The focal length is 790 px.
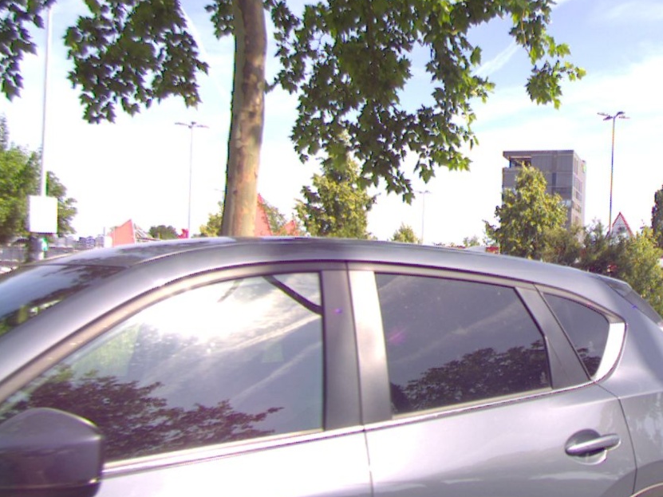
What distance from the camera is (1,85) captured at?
27.3ft

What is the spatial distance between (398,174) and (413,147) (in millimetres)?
327

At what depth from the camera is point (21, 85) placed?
27.4ft

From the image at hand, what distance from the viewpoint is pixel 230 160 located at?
6.24 meters

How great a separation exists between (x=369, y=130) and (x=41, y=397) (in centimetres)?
624

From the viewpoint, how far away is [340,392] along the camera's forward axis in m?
3.68

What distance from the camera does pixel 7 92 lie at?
8351 mm

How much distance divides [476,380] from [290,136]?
728 centimetres

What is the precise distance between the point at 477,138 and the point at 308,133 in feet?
8.40

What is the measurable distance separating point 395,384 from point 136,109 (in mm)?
6806

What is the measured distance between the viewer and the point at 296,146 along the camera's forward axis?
1010 centimetres

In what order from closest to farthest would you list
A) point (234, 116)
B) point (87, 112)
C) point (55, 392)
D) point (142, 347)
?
point (142, 347)
point (55, 392)
point (234, 116)
point (87, 112)

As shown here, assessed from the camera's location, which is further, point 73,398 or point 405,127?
point 405,127

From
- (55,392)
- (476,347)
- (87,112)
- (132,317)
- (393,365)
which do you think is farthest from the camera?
(87,112)

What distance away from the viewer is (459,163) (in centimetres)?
881

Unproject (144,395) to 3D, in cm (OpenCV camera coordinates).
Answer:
(-70, 54, 320)

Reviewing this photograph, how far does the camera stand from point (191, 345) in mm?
1839

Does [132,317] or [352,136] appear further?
[352,136]

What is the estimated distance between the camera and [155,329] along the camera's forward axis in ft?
6.05

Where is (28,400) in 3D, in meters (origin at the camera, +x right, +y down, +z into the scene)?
(-1.04, 0.52, 3.00)

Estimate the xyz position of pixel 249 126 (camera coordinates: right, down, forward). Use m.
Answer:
(-0.58, -0.87, 6.19)

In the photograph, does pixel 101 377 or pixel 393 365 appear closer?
pixel 101 377

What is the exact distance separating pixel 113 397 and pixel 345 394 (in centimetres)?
102
